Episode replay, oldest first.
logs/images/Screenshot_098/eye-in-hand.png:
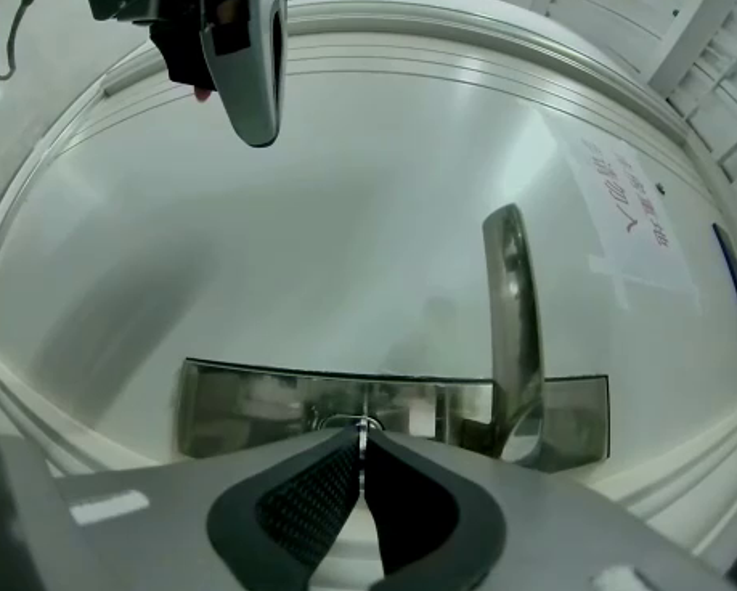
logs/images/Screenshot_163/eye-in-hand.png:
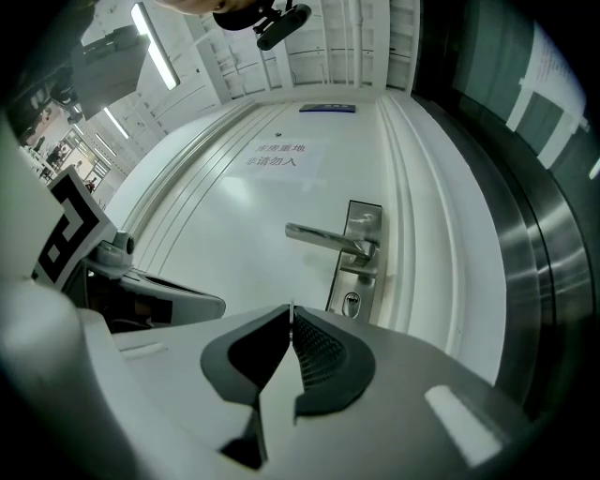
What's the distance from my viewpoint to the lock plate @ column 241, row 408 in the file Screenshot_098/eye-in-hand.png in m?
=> ~0.142 m
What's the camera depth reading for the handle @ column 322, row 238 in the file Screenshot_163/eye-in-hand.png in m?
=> ~0.196 m
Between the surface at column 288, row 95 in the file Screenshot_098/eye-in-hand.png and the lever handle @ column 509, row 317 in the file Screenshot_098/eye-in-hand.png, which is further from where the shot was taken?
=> The surface at column 288, row 95 in the file Screenshot_098/eye-in-hand.png
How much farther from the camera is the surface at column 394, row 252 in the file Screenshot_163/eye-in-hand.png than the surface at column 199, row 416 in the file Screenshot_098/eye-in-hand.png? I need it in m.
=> 0.072 m
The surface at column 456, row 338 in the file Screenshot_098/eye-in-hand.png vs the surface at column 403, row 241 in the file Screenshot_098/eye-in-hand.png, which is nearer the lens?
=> The surface at column 456, row 338 in the file Screenshot_098/eye-in-hand.png
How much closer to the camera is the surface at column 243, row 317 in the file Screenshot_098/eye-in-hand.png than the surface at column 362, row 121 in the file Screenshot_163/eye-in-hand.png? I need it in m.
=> 0.306 m
